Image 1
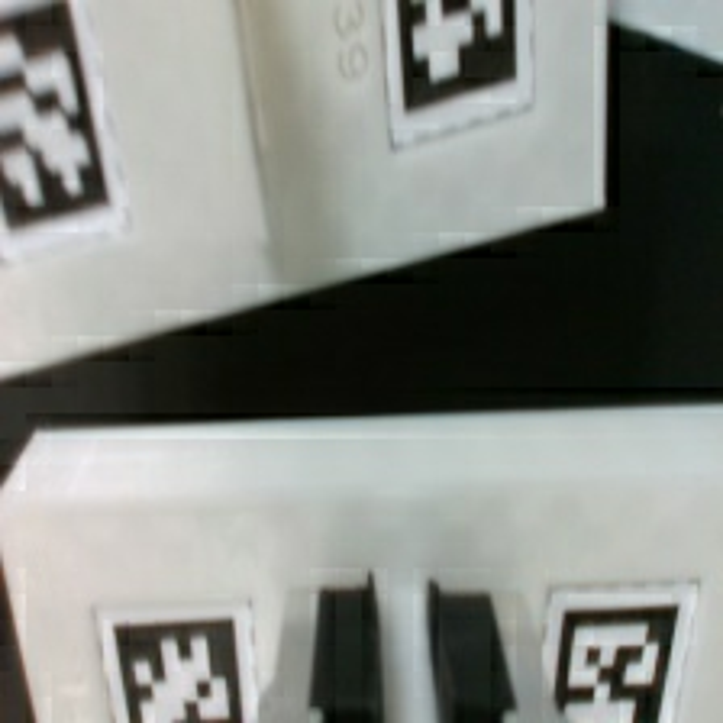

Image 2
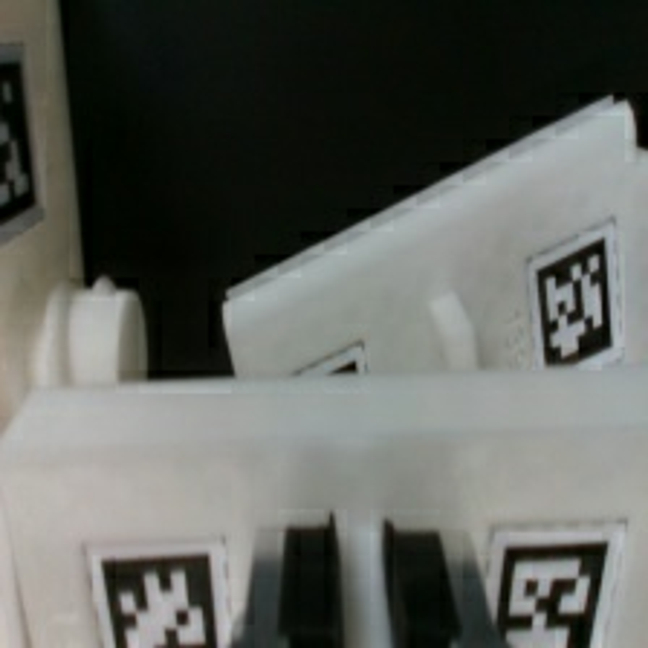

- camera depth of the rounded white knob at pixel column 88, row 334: 10.7cm
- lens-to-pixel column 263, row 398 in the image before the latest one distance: 11.8cm
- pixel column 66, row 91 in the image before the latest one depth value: 9.0cm
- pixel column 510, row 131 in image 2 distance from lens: 13.6cm
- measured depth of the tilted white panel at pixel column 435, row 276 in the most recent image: 13.1cm
